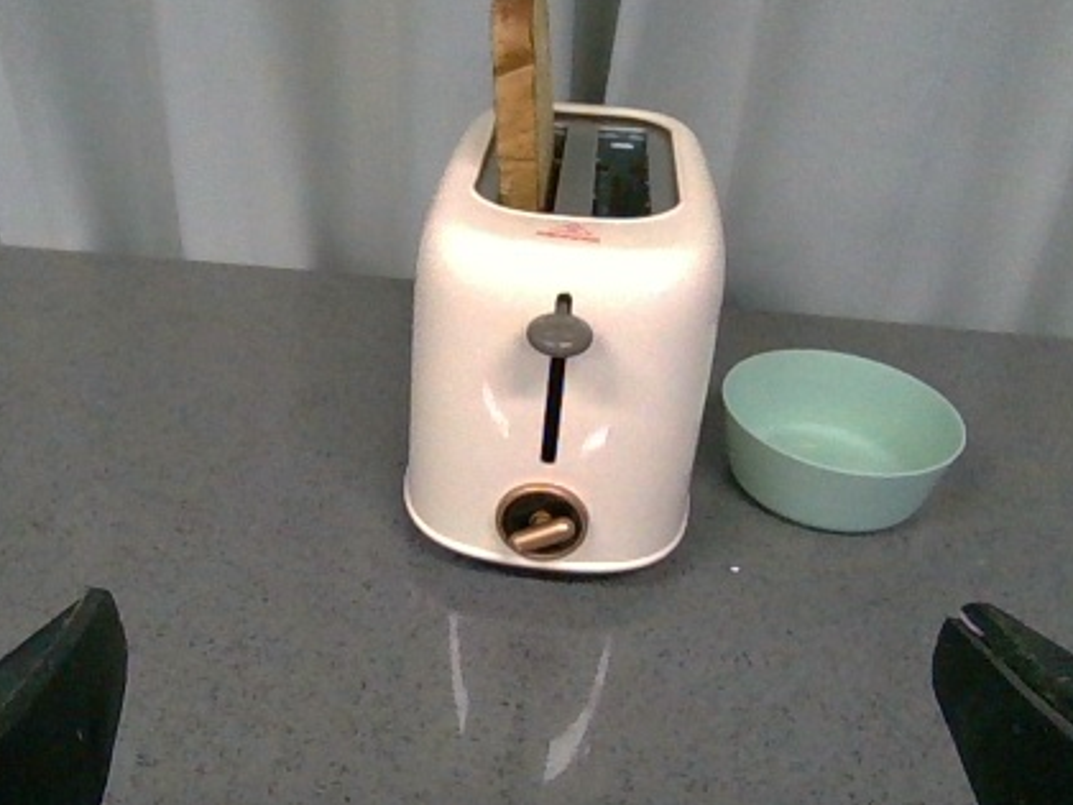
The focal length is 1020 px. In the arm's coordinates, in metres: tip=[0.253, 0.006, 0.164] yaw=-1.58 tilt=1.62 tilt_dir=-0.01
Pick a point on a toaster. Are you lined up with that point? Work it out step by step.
Toaster: pixel (565, 338)
Spot straight below the gripper: below the image
Gap right in the image ≈ 0.042 m
Gap up in the image ≈ 0.257 m
Image right, in the arm's axes = (cos(yaw), sin(yaw)) = (cos(-1.58), sin(-1.58)) = (-0.009, -1.000)
Image up, in the arm's axes = (-sin(yaw), cos(yaw)) = (1.000, -0.009)
Move = gap right × image right + gap up × image up = 0.042 × (-0.009, -1.000) + 0.257 × (1.000, -0.009) = (0.257, -0.044) m
New position = tip + move = (0.253, 0.006) + (0.257, -0.044) = (0.510, -0.038) m
Length of the move = √(0.257² + (-0.044)²) = 0.261 m
Lined up (within 0.02 m)? 0.261 ≥ 0.02, so no
